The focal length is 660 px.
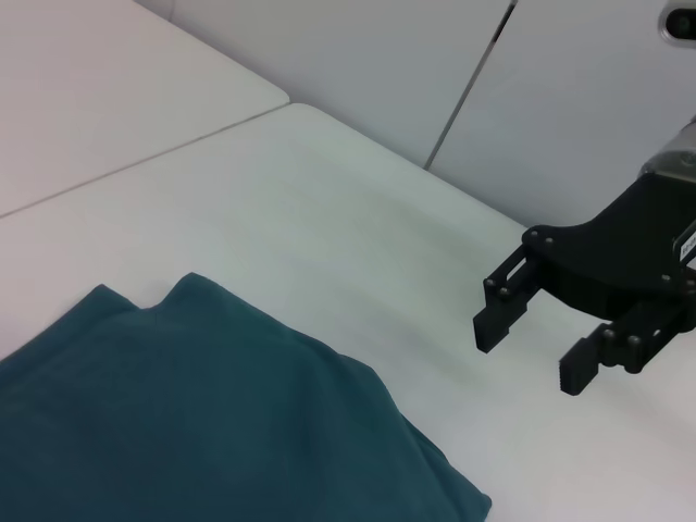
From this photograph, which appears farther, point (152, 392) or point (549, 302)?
point (549, 302)

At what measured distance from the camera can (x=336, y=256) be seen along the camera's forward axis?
1.847 ft

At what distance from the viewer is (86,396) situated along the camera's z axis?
348mm

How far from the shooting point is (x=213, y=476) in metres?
0.34

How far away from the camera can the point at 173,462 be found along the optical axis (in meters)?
0.34

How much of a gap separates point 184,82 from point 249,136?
0.360 feet

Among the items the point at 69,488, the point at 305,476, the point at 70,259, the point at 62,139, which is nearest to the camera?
the point at 69,488

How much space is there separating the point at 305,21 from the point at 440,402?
0.52m

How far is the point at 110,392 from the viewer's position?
1.165 ft

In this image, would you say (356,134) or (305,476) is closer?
(305,476)

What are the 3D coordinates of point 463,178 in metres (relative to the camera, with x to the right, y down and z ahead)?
(0.147, -0.104, 0.795)

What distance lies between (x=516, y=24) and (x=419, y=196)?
204mm

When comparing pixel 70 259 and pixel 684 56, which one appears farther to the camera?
pixel 684 56

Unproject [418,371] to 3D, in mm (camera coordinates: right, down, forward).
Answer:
(56, 77, 482)

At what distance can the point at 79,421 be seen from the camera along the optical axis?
335mm

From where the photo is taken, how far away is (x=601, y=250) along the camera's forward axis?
1.048ft

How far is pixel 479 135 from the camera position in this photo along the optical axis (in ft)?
2.52

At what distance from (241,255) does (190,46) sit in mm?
411

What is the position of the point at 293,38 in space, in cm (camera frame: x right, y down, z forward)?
(-5.8, -27.6, 80.9)

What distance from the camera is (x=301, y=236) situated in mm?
566

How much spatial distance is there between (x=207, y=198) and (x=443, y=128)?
1.123 feet

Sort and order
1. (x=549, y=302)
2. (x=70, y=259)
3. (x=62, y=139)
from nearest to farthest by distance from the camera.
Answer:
(x=70, y=259) < (x=62, y=139) < (x=549, y=302)

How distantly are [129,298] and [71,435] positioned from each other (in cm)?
11.5
